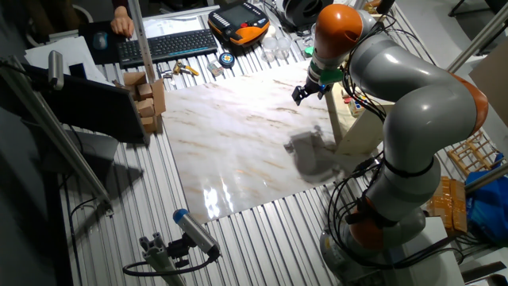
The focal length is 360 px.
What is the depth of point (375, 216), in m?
0.926
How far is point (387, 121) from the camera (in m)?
0.760
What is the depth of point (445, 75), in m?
0.784
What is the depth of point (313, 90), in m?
1.250
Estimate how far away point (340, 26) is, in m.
0.948
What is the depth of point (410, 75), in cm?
81.1
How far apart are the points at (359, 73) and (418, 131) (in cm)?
23.7
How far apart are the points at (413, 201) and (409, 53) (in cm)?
34.8
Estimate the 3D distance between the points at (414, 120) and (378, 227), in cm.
34.5
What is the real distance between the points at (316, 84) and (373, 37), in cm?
33.8
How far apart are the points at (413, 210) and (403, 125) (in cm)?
28.0
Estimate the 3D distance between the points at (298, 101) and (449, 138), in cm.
64.7
